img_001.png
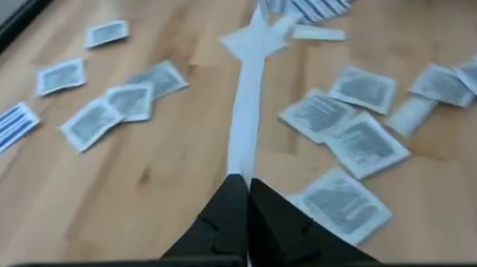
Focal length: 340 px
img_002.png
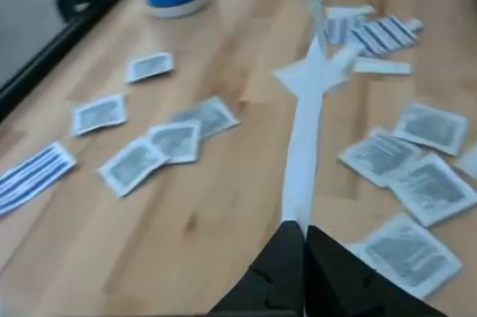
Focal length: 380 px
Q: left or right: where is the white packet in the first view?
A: right
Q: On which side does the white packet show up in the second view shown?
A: right
